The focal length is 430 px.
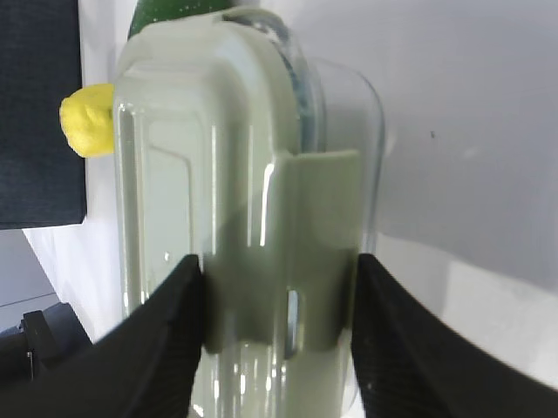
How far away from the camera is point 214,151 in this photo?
10.3 centimetres

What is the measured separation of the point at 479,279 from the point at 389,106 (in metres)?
0.06

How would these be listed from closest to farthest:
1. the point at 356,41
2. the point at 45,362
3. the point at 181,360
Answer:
the point at 181,360 → the point at 356,41 → the point at 45,362

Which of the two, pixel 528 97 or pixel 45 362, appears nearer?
pixel 528 97

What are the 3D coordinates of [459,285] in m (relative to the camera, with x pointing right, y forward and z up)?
(0.052, 0.124, -0.027)

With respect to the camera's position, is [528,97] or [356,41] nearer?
[528,97]

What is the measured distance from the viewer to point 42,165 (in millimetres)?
389

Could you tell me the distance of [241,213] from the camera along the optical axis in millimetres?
105

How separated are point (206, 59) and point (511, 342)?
0.11 metres

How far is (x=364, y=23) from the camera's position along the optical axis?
139mm

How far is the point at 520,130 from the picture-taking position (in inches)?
4.18

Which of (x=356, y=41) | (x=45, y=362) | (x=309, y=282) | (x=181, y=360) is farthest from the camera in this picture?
(x=45, y=362)

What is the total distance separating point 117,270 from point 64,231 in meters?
0.19

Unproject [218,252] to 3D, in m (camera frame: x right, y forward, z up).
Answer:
(-0.016, 0.110, -0.015)

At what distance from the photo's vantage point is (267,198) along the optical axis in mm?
99

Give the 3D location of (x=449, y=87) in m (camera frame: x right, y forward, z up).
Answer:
(0.047, 0.119, 0.029)

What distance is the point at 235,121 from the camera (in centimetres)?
10.1

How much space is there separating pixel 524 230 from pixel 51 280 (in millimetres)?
674

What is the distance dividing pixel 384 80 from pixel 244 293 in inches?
3.10

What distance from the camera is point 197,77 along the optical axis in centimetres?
10.5

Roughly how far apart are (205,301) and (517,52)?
0.321 feet

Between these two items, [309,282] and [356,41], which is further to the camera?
[356,41]

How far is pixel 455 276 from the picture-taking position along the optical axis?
0.410ft
